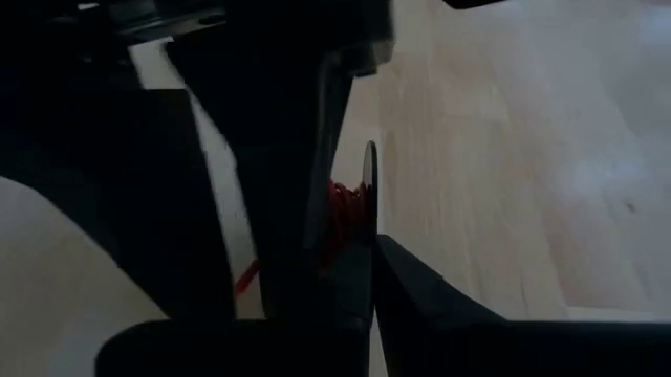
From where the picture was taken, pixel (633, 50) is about two hundred seventy-eight millimetres away.
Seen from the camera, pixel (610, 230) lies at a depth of one hundred eighty millimetres.
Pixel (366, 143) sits one hundred ninety-four millimetres from the camera.
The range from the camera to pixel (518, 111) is two hundred twenty-three millimetres.
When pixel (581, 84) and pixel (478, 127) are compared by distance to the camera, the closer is pixel (478, 127).
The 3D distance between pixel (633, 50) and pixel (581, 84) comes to eighty-two millimetres.
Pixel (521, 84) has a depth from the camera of two hundred thirty-eight millimetres.
